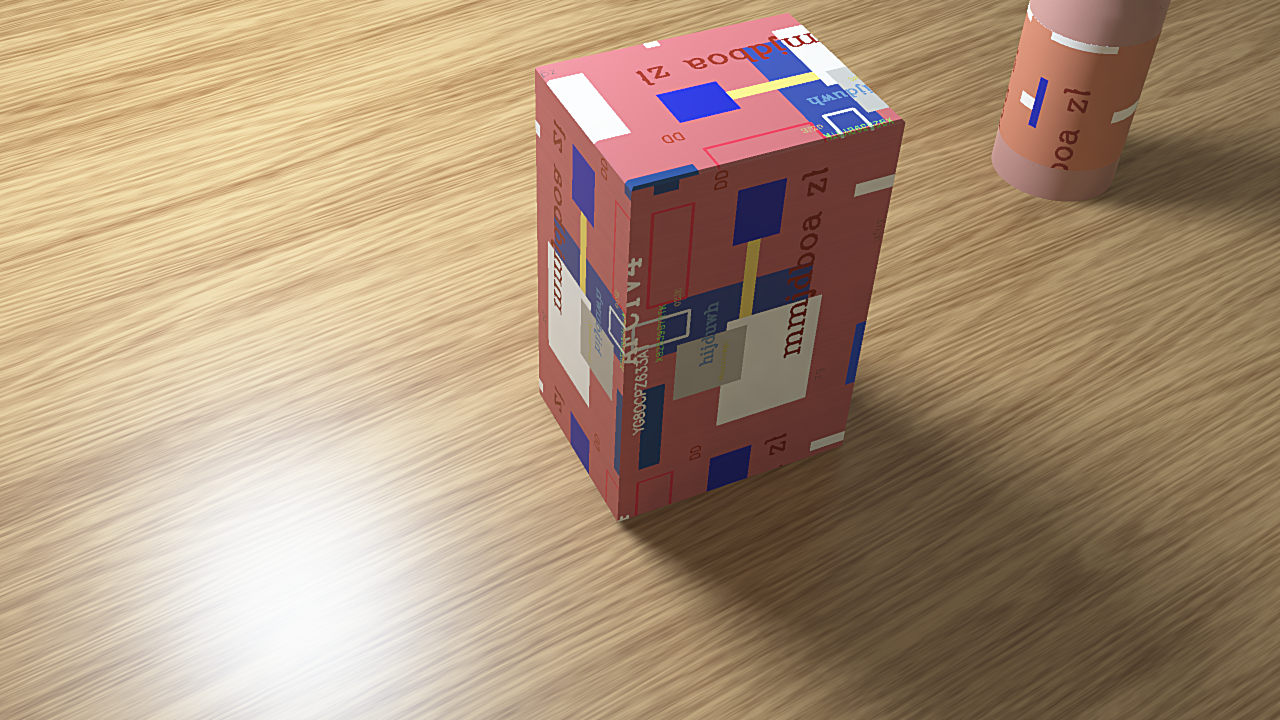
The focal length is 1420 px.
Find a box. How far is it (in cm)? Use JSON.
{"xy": [706, 254], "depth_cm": 37.5}
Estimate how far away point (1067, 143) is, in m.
0.548
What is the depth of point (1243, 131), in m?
0.609
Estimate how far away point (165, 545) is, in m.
0.422
